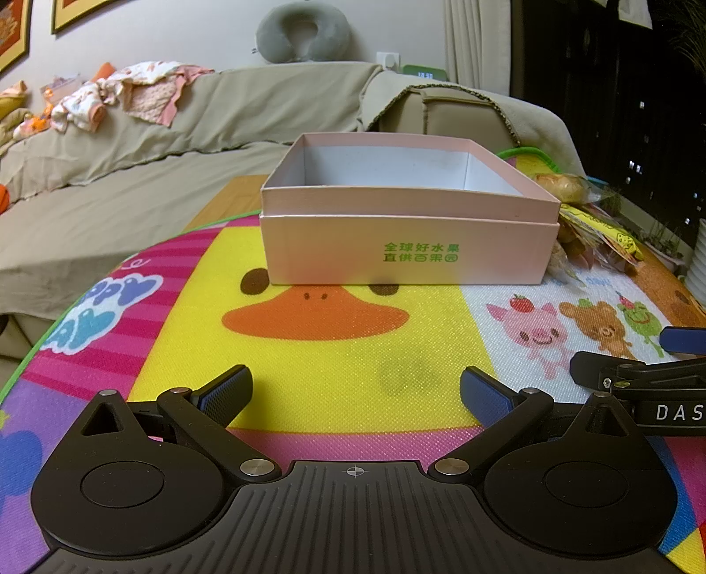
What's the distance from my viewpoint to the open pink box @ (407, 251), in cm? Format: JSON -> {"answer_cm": 20.3}
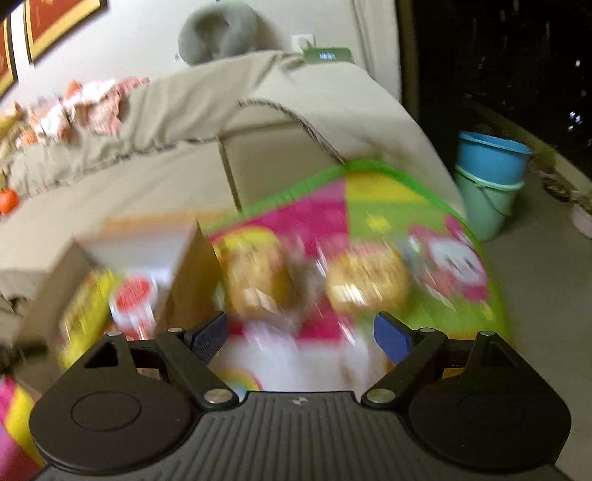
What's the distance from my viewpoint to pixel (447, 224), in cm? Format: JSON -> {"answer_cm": 30.6}
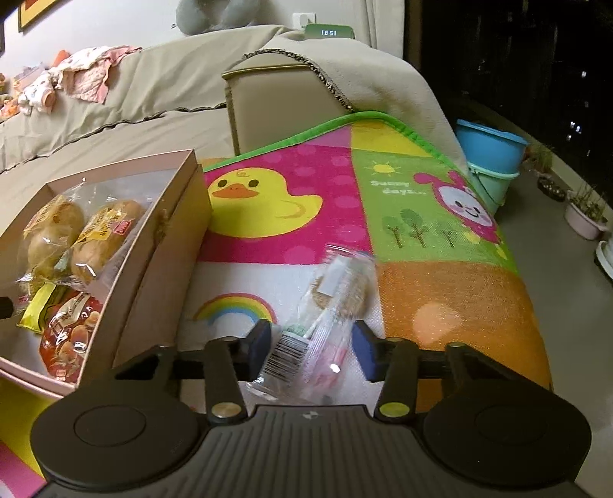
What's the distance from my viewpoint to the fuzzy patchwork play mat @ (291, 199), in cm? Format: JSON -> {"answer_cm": 26.4}
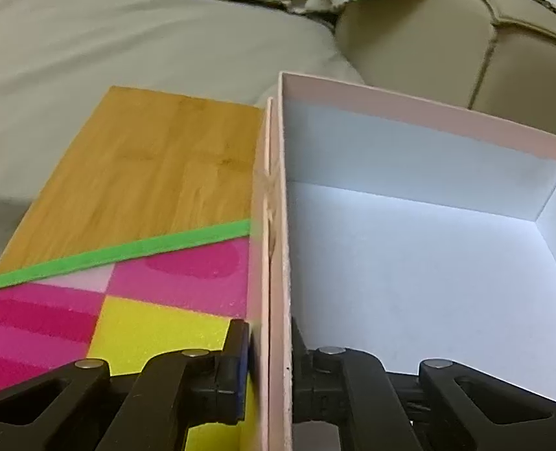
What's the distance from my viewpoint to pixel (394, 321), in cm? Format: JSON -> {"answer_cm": 20.3}
